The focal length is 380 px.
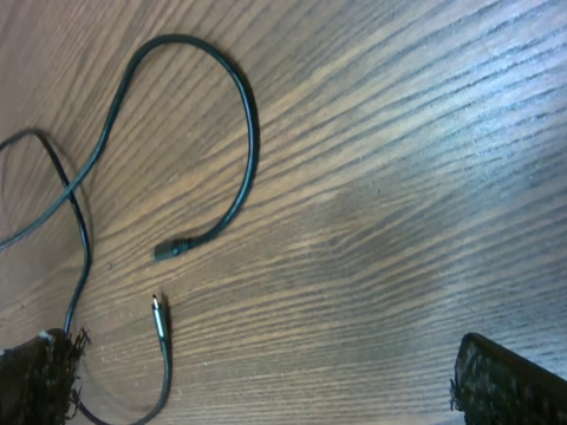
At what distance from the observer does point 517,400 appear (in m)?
0.075

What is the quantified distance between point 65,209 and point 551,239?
0.339 meters

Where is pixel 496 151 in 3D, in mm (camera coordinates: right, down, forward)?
(79, -23, 144)

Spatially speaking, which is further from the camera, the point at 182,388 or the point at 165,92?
the point at 182,388

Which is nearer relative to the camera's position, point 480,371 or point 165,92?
point 480,371

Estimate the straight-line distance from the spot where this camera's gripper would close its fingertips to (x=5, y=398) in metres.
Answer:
0.055

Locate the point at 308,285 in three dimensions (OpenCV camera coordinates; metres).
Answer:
(0.013, 0.038, 0.200)

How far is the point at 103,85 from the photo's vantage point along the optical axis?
10.49 inches

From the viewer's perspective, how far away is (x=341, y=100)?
173mm

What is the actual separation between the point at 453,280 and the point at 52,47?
0.328 meters

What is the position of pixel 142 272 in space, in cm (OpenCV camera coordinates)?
(-10.3, 4.4, 27.7)

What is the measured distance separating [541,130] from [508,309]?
0.068m

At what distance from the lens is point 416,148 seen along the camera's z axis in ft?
0.522

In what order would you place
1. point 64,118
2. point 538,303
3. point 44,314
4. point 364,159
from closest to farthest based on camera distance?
point 538,303 < point 364,159 < point 64,118 < point 44,314

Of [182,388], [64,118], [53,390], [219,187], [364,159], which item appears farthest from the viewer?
[64,118]

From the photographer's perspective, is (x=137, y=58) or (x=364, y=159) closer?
(x=364, y=159)

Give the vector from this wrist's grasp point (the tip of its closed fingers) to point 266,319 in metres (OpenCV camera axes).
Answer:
(-0.007, 0.027, 0.125)

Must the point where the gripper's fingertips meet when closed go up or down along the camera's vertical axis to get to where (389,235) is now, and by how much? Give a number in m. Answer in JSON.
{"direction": "up", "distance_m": 0.024}

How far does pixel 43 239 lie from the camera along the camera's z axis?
355 mm

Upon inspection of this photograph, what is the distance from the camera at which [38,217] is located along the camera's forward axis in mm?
354

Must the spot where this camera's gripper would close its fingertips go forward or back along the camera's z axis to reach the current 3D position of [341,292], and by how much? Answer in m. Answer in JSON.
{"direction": "forward", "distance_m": 0.094}

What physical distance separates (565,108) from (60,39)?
12.76 inches

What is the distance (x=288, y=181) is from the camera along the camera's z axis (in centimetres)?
19.5

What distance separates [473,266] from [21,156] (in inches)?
15.23

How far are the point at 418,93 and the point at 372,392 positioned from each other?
0.463 ft

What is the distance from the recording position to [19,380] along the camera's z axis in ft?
0.231

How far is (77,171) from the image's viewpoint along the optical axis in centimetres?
30.4
